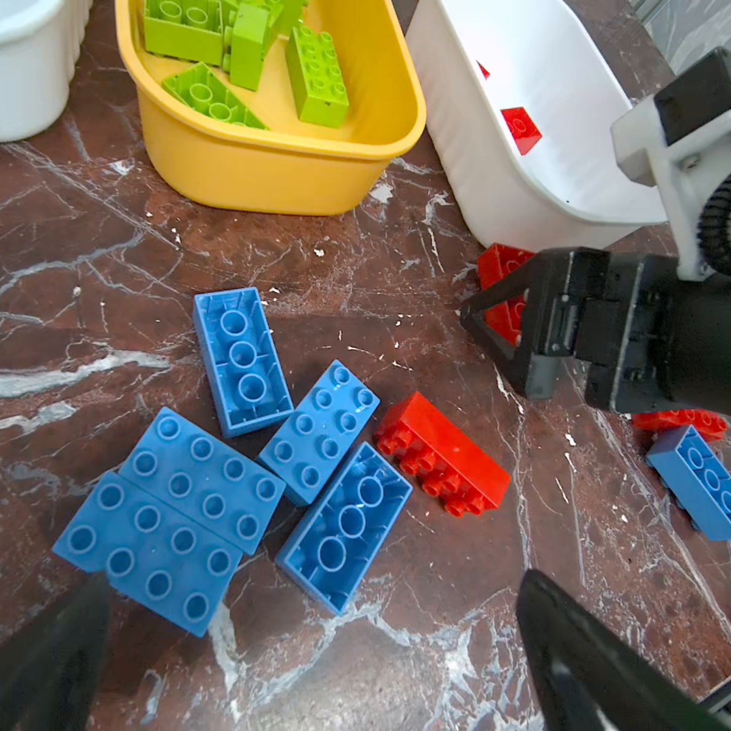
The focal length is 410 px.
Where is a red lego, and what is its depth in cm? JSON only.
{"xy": [418, 437], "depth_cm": 20.2}
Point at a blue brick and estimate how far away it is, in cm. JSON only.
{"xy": [336, 539], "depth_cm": 18.0}
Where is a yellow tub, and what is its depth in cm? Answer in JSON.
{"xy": [304, 169], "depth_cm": 21.7}
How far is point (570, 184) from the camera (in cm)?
37.2
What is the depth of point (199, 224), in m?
0.24
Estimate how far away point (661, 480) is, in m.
0.29
